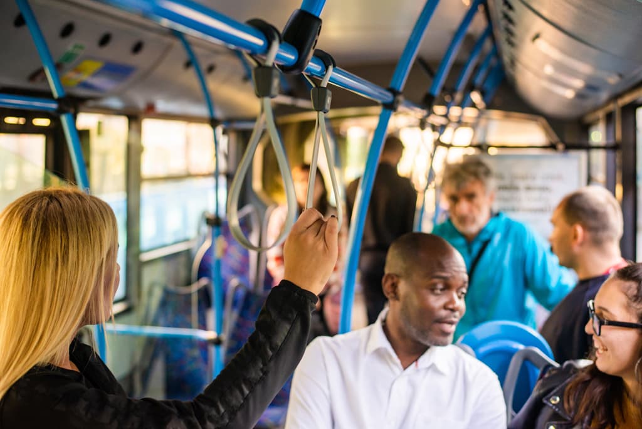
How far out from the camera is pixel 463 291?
2.28 metres

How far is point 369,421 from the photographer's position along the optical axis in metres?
2.05

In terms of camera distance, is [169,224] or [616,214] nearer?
[616,214]

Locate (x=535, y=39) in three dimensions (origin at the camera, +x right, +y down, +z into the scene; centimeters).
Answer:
(81, -66, 261)

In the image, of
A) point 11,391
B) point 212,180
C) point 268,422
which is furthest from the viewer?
point 212,180

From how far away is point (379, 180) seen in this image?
4.44m

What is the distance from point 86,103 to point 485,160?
2.25m

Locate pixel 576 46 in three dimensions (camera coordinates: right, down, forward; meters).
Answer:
(0.88, -0.58, 2.38)

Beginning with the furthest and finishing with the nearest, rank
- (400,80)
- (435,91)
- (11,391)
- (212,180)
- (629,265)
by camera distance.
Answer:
(212,180) > (435,91) > (400,80) > (629,265) > (11,391)

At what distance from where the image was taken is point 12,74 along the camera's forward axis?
314 centimetres

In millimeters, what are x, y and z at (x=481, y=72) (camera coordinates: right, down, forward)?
(989, -873, 4262)

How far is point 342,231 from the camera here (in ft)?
15.3

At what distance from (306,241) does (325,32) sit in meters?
3.37

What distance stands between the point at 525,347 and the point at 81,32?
244cm

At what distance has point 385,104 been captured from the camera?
6.89 ft

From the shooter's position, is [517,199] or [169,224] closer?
[517,199]

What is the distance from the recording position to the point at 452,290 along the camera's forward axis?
226cm

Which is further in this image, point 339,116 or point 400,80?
point 339,116

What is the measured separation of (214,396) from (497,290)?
2.46m

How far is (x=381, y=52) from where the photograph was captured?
5145 mm

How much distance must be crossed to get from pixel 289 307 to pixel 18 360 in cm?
41

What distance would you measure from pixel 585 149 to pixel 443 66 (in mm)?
1201

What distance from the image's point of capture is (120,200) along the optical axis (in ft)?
15.1
